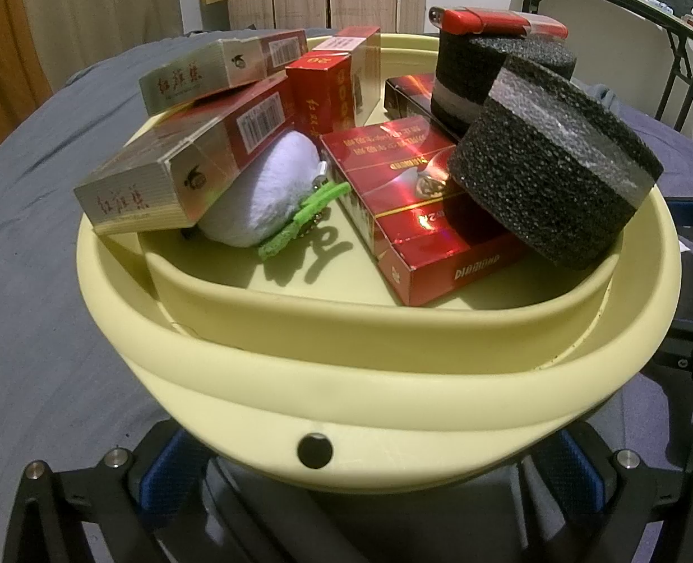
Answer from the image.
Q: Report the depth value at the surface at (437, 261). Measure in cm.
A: 11.5 cm.
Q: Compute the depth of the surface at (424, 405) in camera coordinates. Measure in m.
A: 0.065 m.
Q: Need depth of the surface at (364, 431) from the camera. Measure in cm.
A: 6.5 cm.
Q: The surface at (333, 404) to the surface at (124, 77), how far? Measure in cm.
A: 48.3 cm.
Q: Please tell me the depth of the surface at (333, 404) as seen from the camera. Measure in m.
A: 0.067 m.
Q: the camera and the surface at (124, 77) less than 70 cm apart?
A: Yes.
